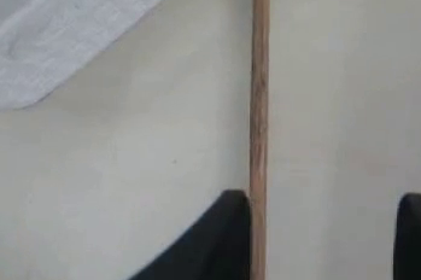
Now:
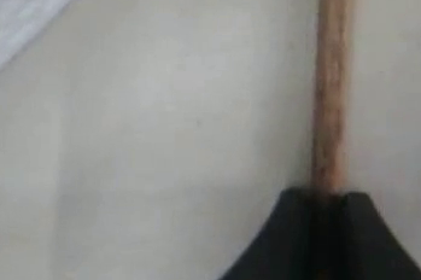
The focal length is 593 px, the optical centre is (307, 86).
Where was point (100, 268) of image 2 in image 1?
[183, 122]
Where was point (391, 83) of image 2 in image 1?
[325, 19]
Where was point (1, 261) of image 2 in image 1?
[129, 121]
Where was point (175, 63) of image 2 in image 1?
[224, 13]
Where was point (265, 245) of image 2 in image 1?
on the gripper
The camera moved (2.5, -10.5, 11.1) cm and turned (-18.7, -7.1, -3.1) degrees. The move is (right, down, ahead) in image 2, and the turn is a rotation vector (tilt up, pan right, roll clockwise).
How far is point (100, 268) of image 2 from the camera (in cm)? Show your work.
Match in image 1: (183, 122)
Lens distortion: small
Corrected for the turn = (183, 122) rotated by (18.7, 7.1, 3.1) degrees = (259, -79)
Shift in y = -79 - 268 = -347 px
Pixels from centre = -79 - 86 = -165 px
Depth = (focal length * move down - pixels from centre * move ahead) / shift = (593 * (-10.5) - (-165) * 11.1) / (-347) = (-6226.5 - (-1831.5)) / (-347) = -4395 / (-347) = 12.7 cm
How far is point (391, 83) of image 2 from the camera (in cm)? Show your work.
Match in image 1: (325, 19)
Lens distortion: small
Corrected for the turn = (325, 19) rotated by (18.7, 7.1, 3.1) degrees = (415, -191)
Shift in y = -191 - 83 = -274 px
Pixels from centre = -191 - 86 = -277 px
Depth = (focal length * move down - pixels from centre * move ahead) / shift = (593 * (-10.5) - (-277) * 11.1) / (-274) = (-6226.5 - (-3074.7)) / (-274) = -3151.8 / (-274) = 11.5 cm
